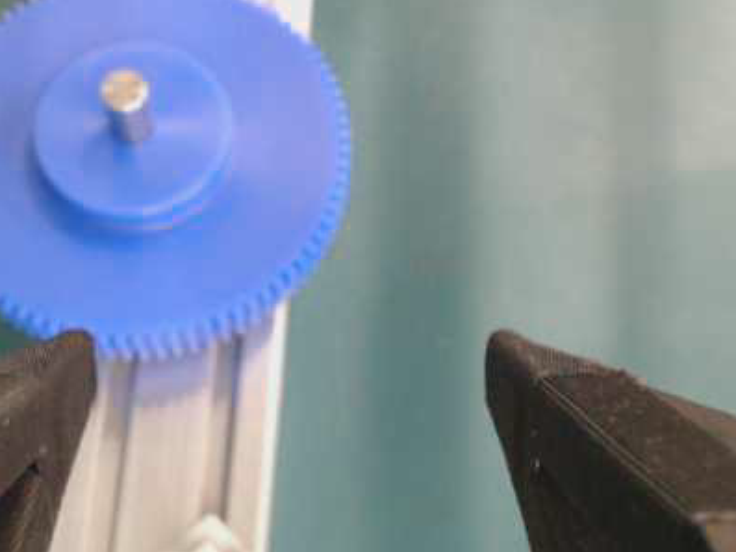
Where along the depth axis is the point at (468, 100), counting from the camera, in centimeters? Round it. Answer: Depth: 44 cm.
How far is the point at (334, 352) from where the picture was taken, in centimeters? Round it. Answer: Approximately 38 cm.
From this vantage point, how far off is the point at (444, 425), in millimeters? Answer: I'd estimate 367 mm.
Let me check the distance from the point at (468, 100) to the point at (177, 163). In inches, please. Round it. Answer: About 5 in apart.
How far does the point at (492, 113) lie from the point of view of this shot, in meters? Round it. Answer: Estimated at 0.43 m.
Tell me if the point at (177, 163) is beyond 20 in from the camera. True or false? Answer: false
